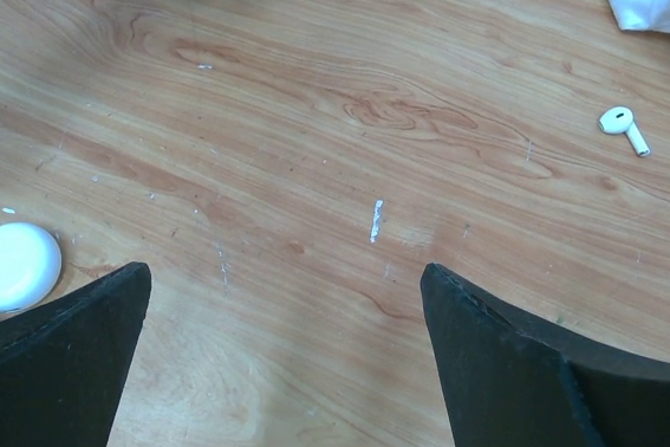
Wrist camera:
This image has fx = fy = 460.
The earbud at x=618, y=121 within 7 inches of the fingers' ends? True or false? false
